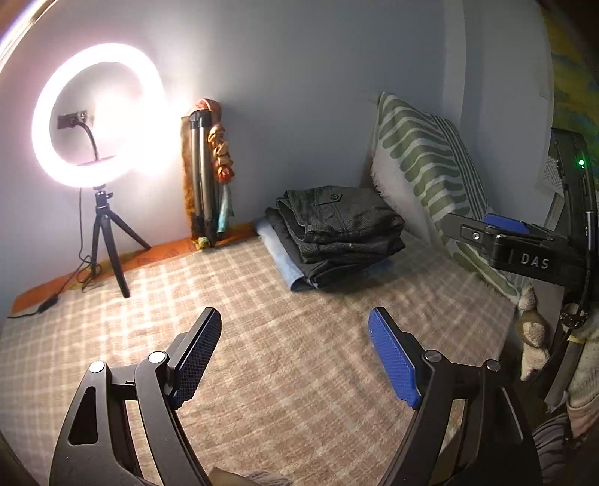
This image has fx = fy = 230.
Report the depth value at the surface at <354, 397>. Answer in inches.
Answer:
9.4
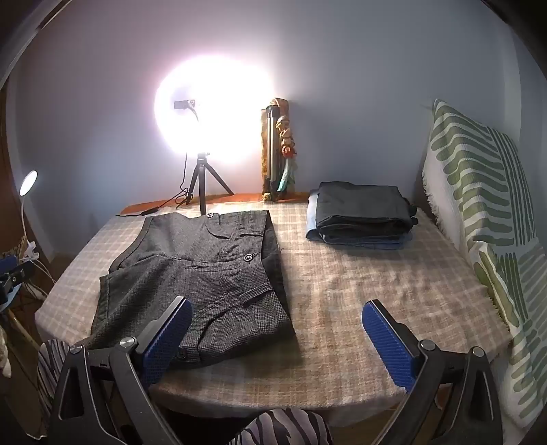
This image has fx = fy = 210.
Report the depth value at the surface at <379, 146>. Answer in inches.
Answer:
23.9
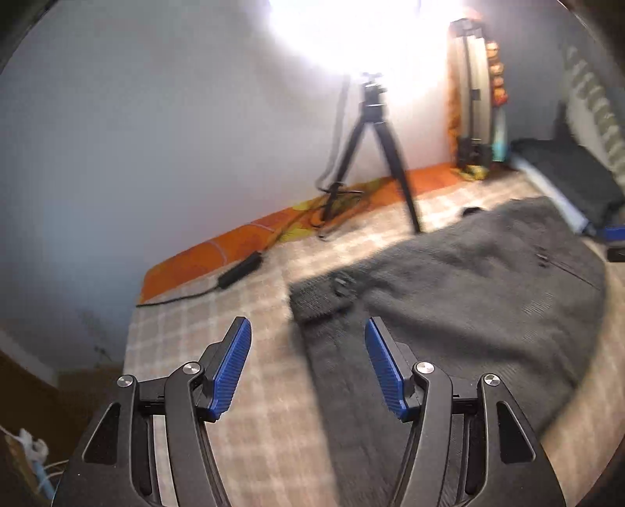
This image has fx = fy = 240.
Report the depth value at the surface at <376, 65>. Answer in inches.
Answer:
10.0
